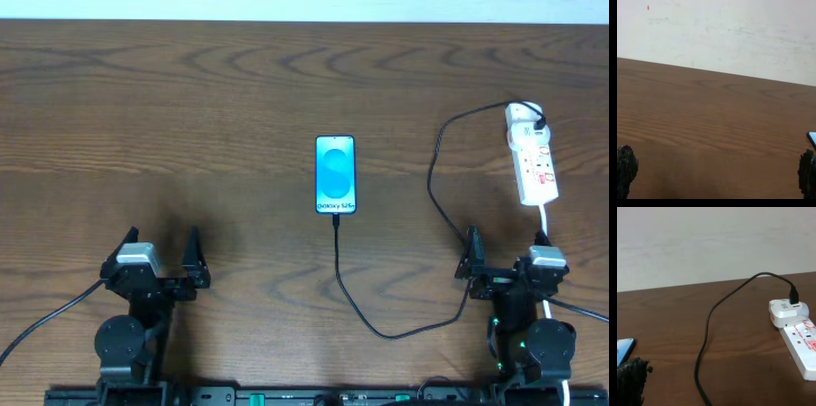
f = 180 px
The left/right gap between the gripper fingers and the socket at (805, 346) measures 123 millimetres to the right.
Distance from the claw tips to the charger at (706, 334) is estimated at 269 millimetres.
